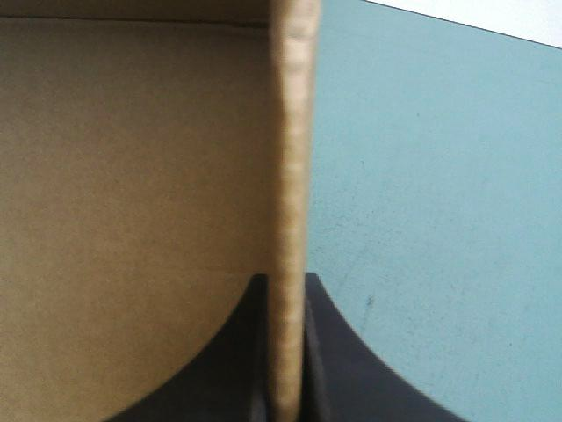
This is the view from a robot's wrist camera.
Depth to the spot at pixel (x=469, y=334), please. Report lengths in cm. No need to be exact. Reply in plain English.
The estimated depth of the spot at pixel (x=469, y=334) from the camera is 41 centimetres.
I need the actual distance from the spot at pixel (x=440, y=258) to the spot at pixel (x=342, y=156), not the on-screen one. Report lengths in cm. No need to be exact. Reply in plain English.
Measured point to point, the spot at pixel (x=440, y=258) and the spot at pixel (x=342, y=156) are 14 centimetres apart.
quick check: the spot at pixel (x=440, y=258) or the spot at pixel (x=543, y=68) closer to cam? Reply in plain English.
In the comparison between the spot at pixel (x=440, y=258) and the spot at pixel (x=543, y=68), the closer to the camera is the spot at pixel (x=440, y=258).
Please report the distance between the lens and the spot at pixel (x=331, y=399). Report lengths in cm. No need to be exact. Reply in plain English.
The estimated depth of the spot at pixel (x=331, y=399) from the camera is 7 centimetres.
